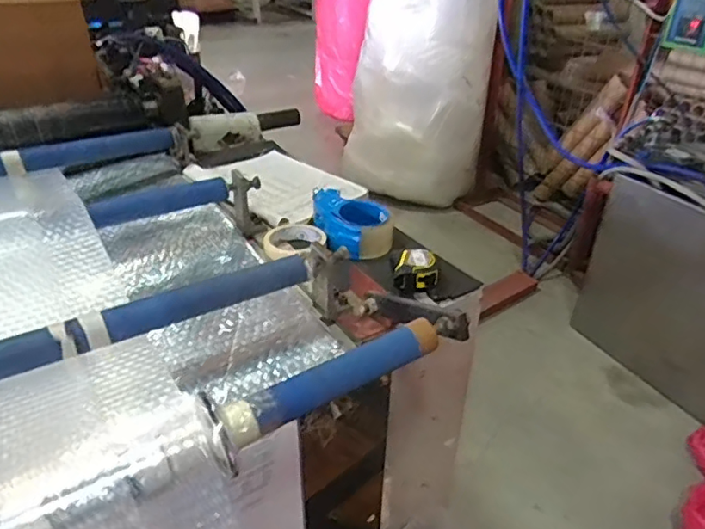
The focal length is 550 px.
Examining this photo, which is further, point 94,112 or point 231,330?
point 94,112

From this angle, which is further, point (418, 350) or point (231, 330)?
point (231, 330)

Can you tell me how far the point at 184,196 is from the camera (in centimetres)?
83.7

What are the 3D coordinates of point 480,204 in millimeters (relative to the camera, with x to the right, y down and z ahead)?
(633, -292, 2704)

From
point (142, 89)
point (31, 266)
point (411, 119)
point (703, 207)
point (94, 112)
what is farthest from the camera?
point (411, 119)

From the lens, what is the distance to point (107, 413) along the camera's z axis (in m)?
0.563

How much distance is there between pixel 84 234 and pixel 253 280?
249mm

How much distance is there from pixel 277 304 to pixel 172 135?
49.8 centimetres

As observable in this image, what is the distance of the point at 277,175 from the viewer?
3.577 ft

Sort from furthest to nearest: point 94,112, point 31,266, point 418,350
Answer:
point 94,112 > point 31,266 > point 418,350

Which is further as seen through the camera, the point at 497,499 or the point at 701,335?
the point at 701,335

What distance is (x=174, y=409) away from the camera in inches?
23.03

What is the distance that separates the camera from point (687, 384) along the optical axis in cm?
171.2

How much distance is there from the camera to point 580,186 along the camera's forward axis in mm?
2691

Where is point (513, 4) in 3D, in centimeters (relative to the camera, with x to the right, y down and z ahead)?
(63.2, -100.8, 220.4)

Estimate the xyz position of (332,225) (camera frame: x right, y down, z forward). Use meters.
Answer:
(-0.029, -0.058, 0.850)

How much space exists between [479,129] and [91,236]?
2218 millimetres

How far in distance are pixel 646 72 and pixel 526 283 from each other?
89.3 cm

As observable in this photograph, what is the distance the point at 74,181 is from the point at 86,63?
0.967 feet

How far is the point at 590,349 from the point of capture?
180.9 cm

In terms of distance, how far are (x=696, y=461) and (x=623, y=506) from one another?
22.6 cm

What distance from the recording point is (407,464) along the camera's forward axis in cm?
90.9

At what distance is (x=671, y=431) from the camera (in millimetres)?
1458
